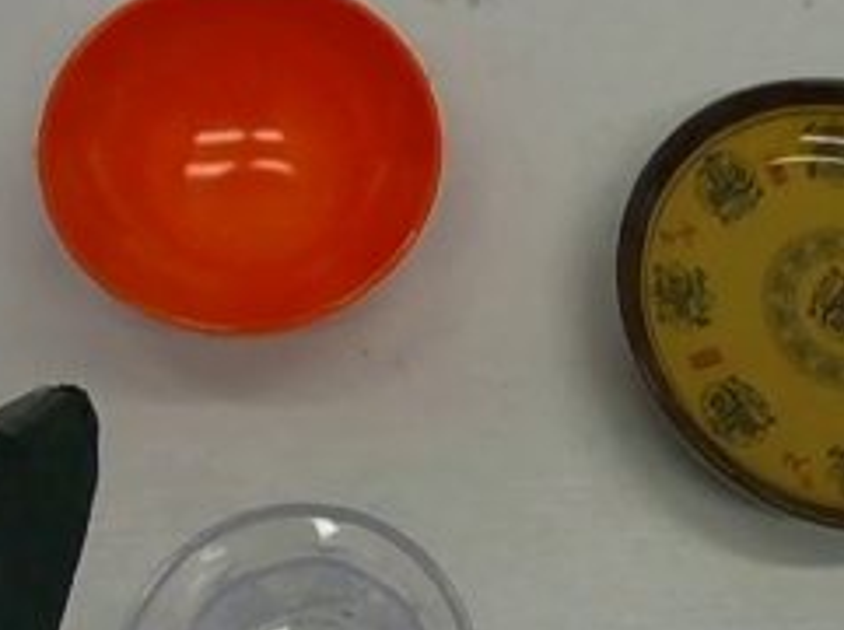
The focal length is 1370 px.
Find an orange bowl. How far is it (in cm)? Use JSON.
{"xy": [243, 127], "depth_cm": 41.6}
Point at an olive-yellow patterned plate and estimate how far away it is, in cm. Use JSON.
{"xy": [835, 246], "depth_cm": 44.4}
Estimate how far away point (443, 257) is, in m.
0.44
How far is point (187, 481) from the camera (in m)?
0.41
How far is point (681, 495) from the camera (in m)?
0.42
